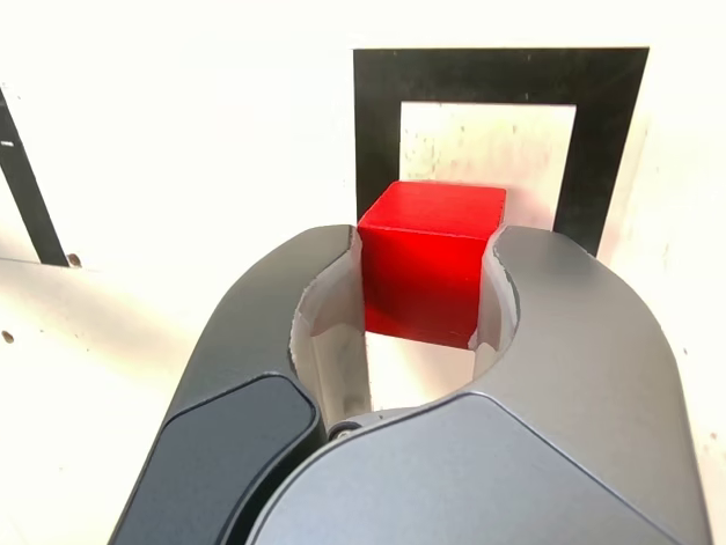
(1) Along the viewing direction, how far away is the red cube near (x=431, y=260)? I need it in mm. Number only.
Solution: 118
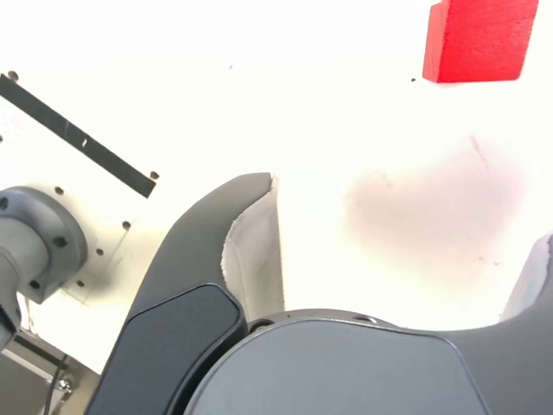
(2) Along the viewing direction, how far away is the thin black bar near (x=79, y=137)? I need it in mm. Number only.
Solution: 286
